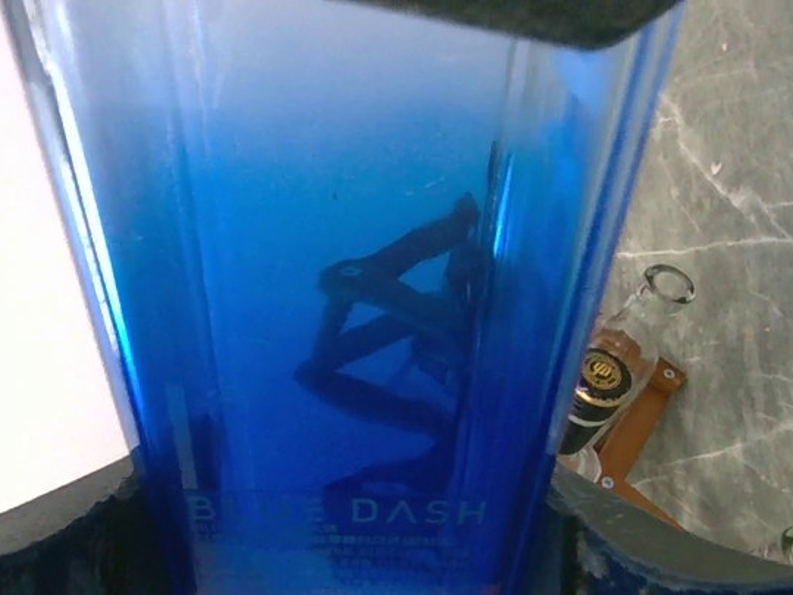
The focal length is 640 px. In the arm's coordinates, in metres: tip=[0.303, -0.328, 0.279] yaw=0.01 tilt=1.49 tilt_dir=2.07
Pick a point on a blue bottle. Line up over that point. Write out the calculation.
Blue bottle: pixel (342, 169)
Going straight down, the gripper lands: right of the picture
Gap right in the picture ≈ 0.089 m (measured parallel to the ground, though from here the point appears left of the landing spot)
Gap up in the picture ≈ 0.020 m
Picture right, in the arm's axes = (cos(yaw), sin(yaw)) = (cos(0.01), sin(0.01)) = (1.000, 0.010)
Picture up, in the arm's axes = (-sin(yaw), cos(yaw)) = (-0.010, 1.000)
Move = gap right * picture right + gap up * picture up = 0.089 * (1.000, 0.010) + 0.020 * (-0.010, 1.000) = (0.089, 0.021) m
Goal = tip + move = (0.303, -0.328) + (0.089, 0.021) = (0.392, -0.307) m
Distance to move = sqrt(0.089^2 + 0.021^2) = 0.091 m
Lined up already (within 0.02 m)? 0.091 >= 0.02, so no
